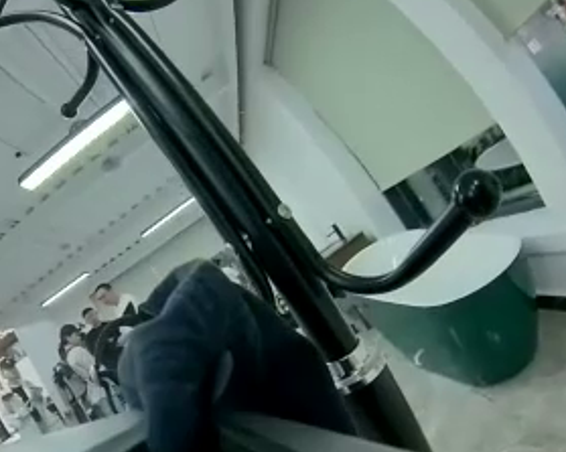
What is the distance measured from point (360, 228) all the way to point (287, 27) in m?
1.933

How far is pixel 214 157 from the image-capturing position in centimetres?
22.7

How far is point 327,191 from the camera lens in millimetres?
3322

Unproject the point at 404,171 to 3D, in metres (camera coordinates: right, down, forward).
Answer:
(0.958, -0.426, 2.470)

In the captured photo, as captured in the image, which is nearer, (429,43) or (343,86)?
(429,43)

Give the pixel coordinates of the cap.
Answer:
(203, 337)

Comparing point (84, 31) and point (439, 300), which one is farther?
point (439, 300)

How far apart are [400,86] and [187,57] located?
1856mm

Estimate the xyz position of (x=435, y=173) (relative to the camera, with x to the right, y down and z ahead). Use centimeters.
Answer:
(114.8, -39.6, 234.3)

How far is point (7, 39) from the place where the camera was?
1193 millimetres

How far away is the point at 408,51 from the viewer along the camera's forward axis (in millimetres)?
1719

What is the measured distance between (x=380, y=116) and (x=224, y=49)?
1.534 meters

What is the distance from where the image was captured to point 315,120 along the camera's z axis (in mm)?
2957

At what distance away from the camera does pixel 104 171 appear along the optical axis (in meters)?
2.561

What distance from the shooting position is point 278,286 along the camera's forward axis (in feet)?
0.744

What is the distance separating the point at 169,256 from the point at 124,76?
4567 millimetres

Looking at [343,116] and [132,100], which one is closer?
[132,100]

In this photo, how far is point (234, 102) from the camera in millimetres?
3534
